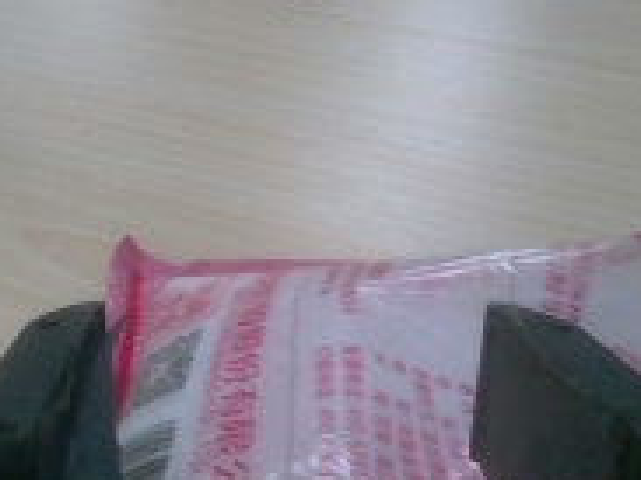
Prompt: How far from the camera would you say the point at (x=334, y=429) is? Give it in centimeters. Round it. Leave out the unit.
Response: 13

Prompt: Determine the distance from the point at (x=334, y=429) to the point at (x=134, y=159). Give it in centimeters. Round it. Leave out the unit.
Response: 20

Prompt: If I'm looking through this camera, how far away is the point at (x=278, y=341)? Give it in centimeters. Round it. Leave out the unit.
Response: 15

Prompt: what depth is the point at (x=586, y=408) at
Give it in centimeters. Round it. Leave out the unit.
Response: 8

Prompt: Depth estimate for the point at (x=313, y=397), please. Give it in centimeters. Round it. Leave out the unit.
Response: 14

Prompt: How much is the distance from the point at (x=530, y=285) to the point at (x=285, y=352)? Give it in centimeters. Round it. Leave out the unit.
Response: 5

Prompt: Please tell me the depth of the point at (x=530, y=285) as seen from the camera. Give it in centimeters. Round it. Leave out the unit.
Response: 16

